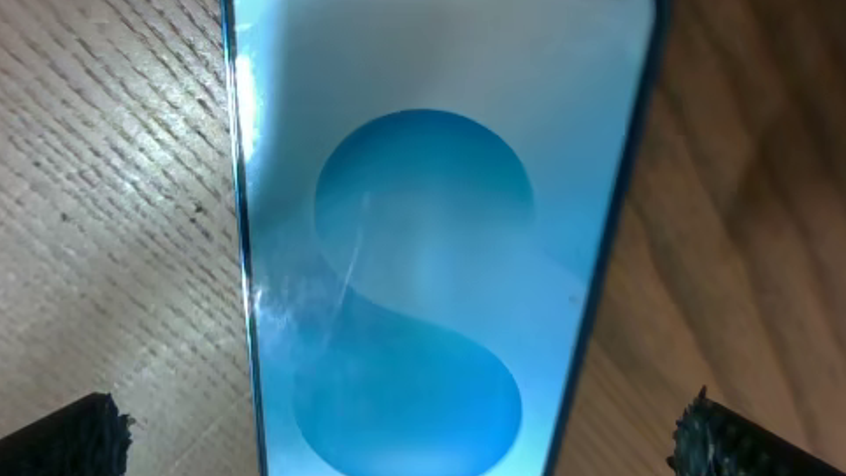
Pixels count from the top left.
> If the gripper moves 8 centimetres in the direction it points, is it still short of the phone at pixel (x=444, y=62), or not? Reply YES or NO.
NO
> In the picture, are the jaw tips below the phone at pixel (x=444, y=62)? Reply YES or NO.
YES
